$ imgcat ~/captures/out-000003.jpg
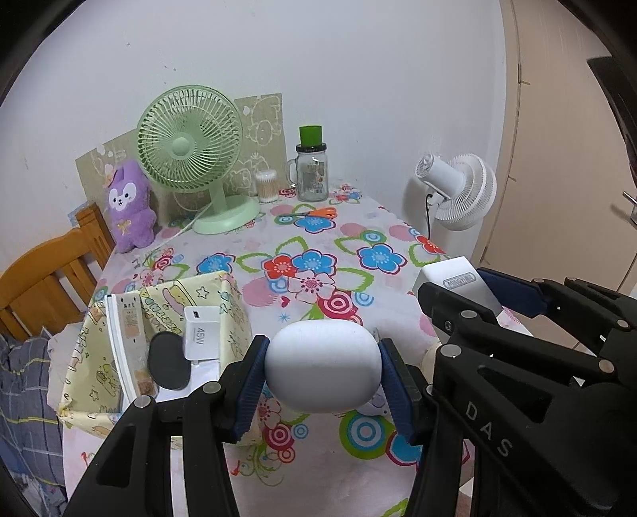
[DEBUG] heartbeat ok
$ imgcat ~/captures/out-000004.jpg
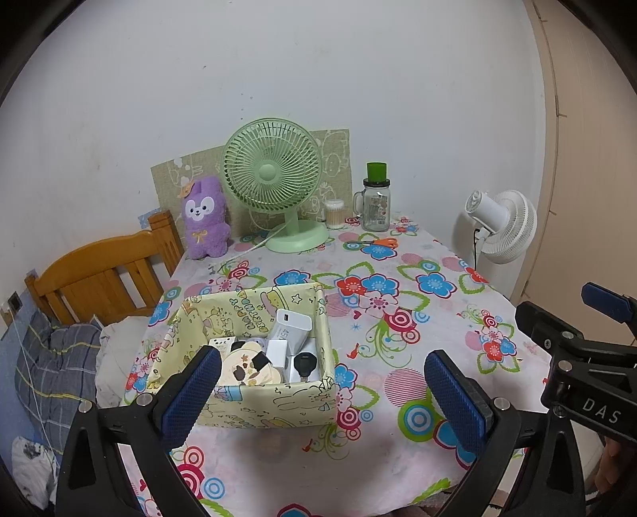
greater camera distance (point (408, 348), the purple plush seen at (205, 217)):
the purple plush seen at (205, 217)
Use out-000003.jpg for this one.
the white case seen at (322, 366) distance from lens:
100 mm
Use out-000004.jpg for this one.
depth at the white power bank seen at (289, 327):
297 mm
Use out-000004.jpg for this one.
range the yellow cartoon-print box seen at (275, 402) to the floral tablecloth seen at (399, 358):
191 mm
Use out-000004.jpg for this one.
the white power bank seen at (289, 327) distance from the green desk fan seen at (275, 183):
307 mm
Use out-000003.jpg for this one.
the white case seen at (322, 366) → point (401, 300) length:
255 mm
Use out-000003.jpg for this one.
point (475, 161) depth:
629 mm
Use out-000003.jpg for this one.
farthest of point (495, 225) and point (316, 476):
point (495, 225)
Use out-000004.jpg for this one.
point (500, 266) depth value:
1071 mm
